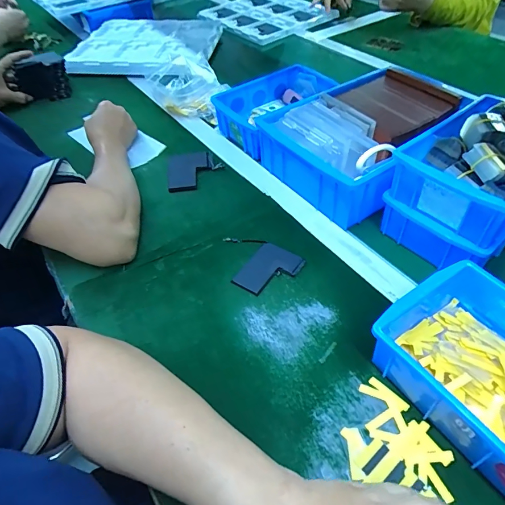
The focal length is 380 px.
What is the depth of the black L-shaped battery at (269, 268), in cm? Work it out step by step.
Edge pixels: (287, 250), (249, 292)
Real size ≈ 6.7 cm
Size in pixels = sqrt((287 - 249)^2 + (292 - 250)^2) = 57 px
Distance from the camera = focal length * real size / size in pixels = 380 * 6.7 / 57 = 44.7 cm
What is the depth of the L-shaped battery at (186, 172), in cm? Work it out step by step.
Edge pixels: (167, 168), (211, 168)
Real size ≈ 7.0 cm
Size in pixels = 211 - 167 = 44 px
Distance from the camera = focal length * real size / size in pixels = 380 * 7.0 / 44 = 60.5 cm
